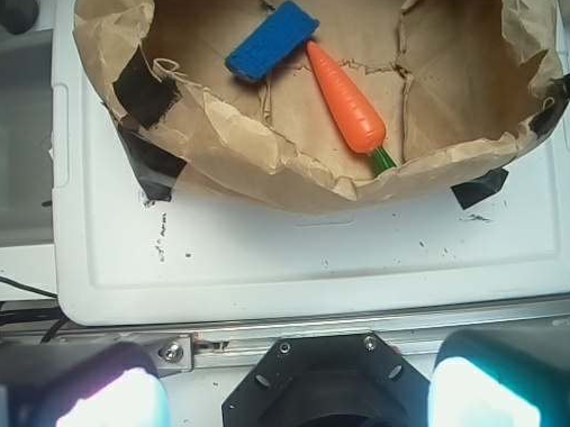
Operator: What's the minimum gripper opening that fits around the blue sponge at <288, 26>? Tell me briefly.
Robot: 28 millimeters, roughly.
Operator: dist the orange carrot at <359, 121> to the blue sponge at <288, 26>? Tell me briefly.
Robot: approx 85 millimeters
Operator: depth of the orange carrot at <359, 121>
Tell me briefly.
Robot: Its depth is about 257 millimeters.
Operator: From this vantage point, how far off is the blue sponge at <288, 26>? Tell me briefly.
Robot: I'd say 259 millimeters.
